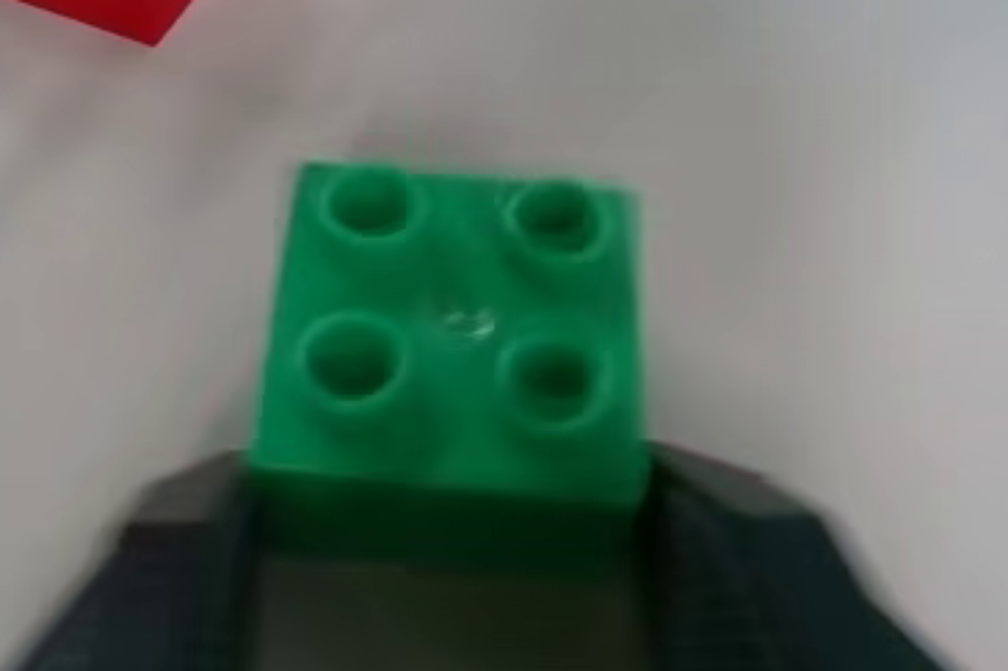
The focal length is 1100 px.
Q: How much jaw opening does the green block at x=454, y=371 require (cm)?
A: 3.0 centimeters
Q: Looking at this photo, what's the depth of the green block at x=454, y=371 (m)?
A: Maybe 0.086 meters.
